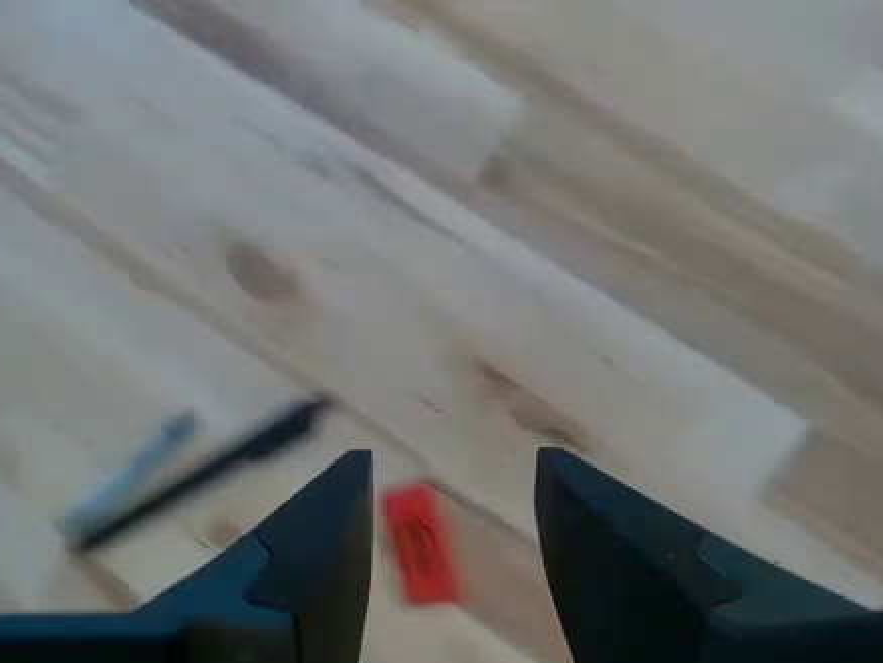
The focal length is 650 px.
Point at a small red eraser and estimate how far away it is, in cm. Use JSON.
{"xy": [418, 543], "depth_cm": 25.9}
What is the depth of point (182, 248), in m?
0.28
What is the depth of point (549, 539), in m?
0.10
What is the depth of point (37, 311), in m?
0.30
